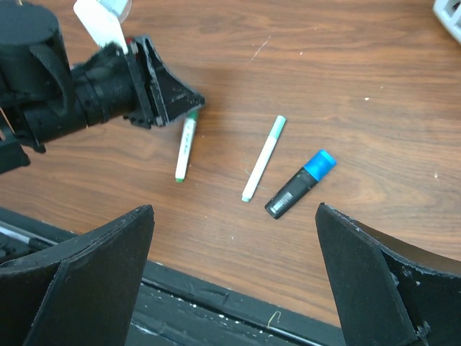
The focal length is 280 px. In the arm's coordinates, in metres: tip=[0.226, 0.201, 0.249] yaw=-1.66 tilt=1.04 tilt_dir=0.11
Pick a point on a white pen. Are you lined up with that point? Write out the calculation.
White pen: at (271, 140)
Spot straight below the gripper: (293, 212)
Offset right in the image ≈ -0.025 m
Offset up in the image ≈ 0.094 m
Image right, in the arm's axes = (cos(yaw), sin(yaw)) = (cos(-1.66), sin(-1.66)) = (-0.089, -0.996)
Image up, in the arm's axes = (-sin(yaw), cos(yaw)) = (0.996, -0.089)
Move = offset right × image right + offset up × image up = -0.025 × (-0.089, -0.996) + 0.094 × (0.996, -0.089) = (0.096, 0.017) m
Goal = tip + move = (0.226, 0.201) + (0.096, 0.017) = (0.322, 0.218) m
Length of the move = √(0.096² + 0.017²) = 0.097 m
Lined up (within 0.02 m)? 0.097 ≥ 0.02, so no
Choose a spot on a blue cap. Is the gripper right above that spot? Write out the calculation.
Blue cap: at (322, 162)
Spot straight below the gripper: (293, 212)
Offset right in the image ≈ 0.039 m
Offset up in the image ≈ 0.061 m
Image right, in the arm's axes = (cos(yaw), sin(yaw)) = (cos(-1.66), sin(-1.66)) = (-0.089, -0.996)
Image up, in the arm's axes = (-sin(yaw), cos(yaw)) = (0.996, -0.089)
Move = offset right × image right + offset up × image up = 0.039 × (-0.089, -0.996) + 0.061 × (0.996, -0.089) = (0.057, -0.044) m
Goal = tip + move = (0.226, 0.201) + (0.057, -0.044) = (0.283, 0.157) m
Length of the move = √(0.057² + (-0.044)²) = 0.072 m
Lined up (within 0.02 m)? 0.072 ≥ 0.02, so no
